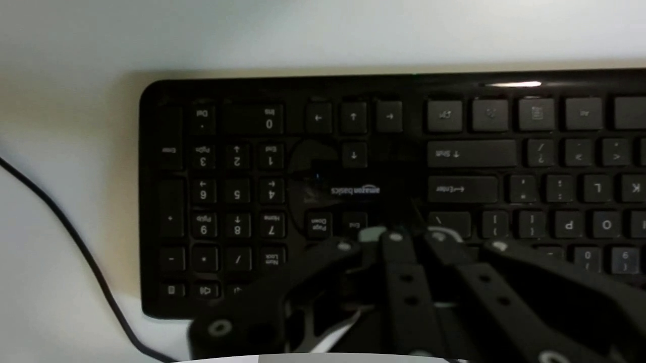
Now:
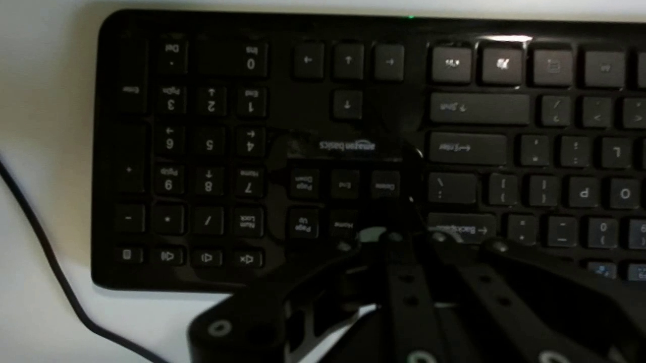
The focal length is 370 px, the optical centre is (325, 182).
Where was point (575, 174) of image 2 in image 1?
[560, 209]
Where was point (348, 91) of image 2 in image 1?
[354, 143]
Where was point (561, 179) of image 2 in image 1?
[547, 213]
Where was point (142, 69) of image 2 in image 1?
[177, 133]
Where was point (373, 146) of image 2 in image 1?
[378, 190]
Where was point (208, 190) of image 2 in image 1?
[237, 233]
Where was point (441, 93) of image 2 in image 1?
[437, 141]
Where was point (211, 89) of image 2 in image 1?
[236, 147]
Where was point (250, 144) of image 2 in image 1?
[271, 192]
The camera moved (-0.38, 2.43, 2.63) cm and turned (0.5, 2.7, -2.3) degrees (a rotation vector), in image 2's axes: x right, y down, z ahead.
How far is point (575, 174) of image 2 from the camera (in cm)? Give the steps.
Match in image 1: (560, 209)
Lens distortion: small
Without the rotation = (560, 209) rotated by (-0.5, -2.7, 2.3) degrees = (535, 220)
Shift in y = 220 - 174 = 46 px
Pixels from centre = 220 - 182 = 38 px
Depth = (focal length * move down - pixels from centre * move ahead) / shift = (370 * 2.43 - 38 * 2.63) / 46 = (899.1 - 99.94) / 46 = 799.16 / 46 = 17.4 cm
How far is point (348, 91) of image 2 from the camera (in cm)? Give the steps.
Match in image 1: (354, 143)
Lens distortion: small
Without the rotation = (354, 143) rotated by (-0.5, -2.7, 2.3) degrees = (338, 147)
Shift in y = 147 - 91 = 56 px
Pixels from centre = 147 - 182 = -35 px
Depth = (focal length * move down - pixels from centre * move ahead) / shift = (370 * 2.43 - (-35) * 2.63) / 56 = (899.1 - (-92.05)) / 56 = 991.15 / 56 = 17.7 cm
